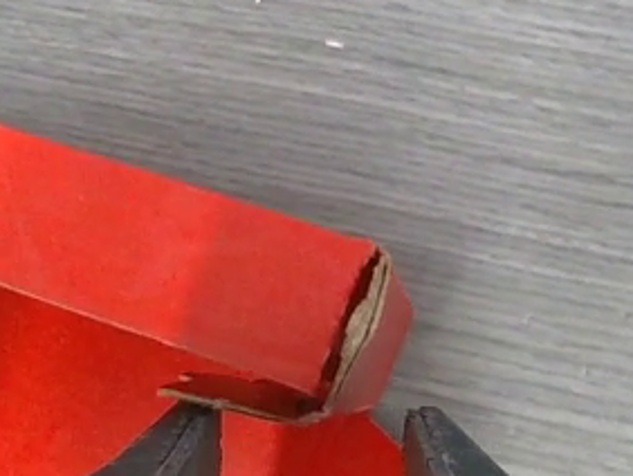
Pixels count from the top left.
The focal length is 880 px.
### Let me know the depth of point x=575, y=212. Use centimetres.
19.3cm

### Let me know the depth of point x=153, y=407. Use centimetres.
18.8cm

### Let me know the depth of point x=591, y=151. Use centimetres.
19.4cm

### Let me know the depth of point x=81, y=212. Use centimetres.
12.9cm

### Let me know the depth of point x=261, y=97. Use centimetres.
20.8cm

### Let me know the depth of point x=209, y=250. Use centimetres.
12.5cm

